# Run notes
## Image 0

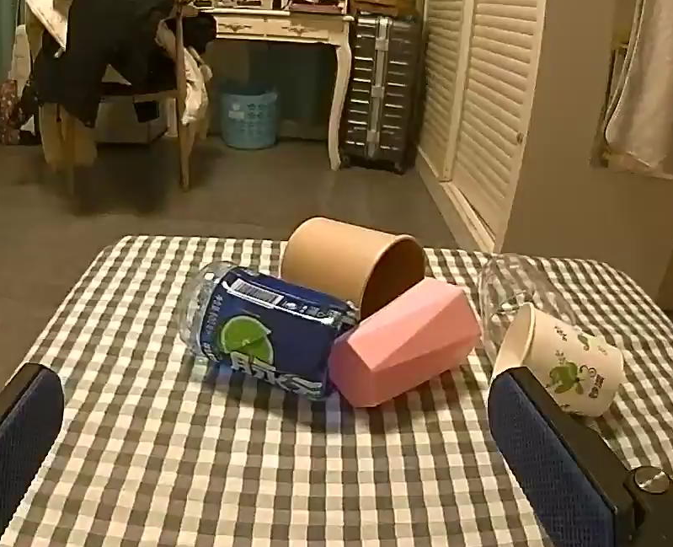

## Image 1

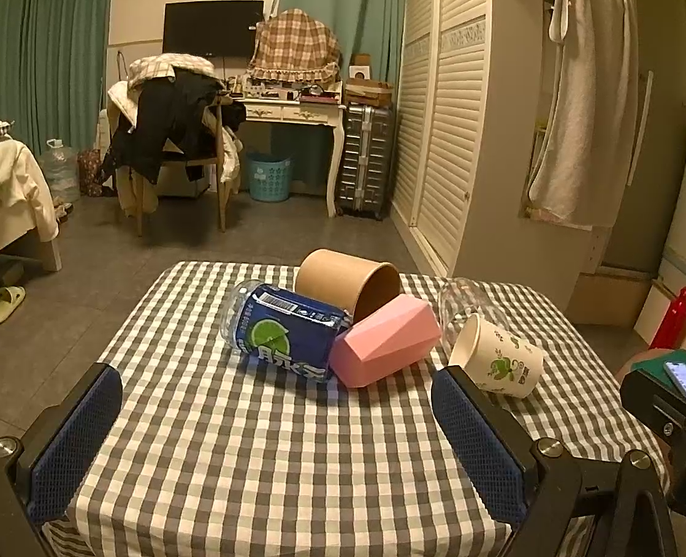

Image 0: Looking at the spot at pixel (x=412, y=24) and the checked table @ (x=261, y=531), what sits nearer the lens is the checked table @ (x=261, y=531).
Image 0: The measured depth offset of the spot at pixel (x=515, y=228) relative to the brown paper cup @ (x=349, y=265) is 92.3 centimetres.
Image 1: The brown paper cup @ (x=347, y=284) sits 36.6 centimetres from the camera.
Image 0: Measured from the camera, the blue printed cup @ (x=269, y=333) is 31.9 centimetres away.
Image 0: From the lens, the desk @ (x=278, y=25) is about 204.3 centimetres away.
